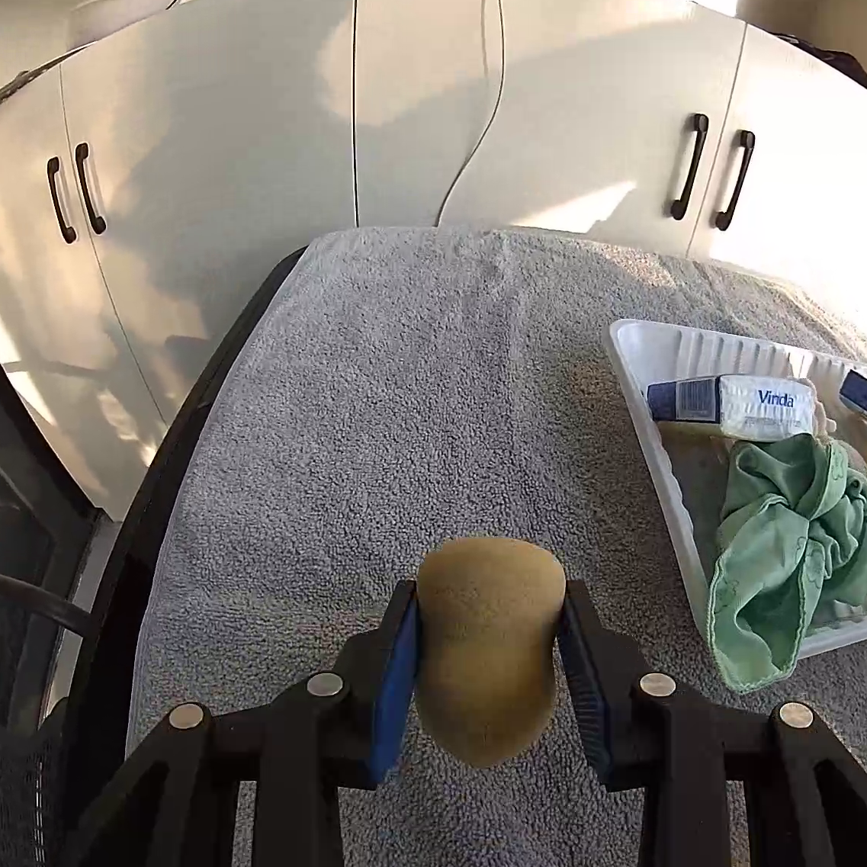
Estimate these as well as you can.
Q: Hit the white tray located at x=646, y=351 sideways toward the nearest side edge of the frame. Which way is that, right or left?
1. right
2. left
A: 1.
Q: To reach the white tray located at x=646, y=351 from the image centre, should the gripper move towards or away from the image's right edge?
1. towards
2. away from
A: 1.
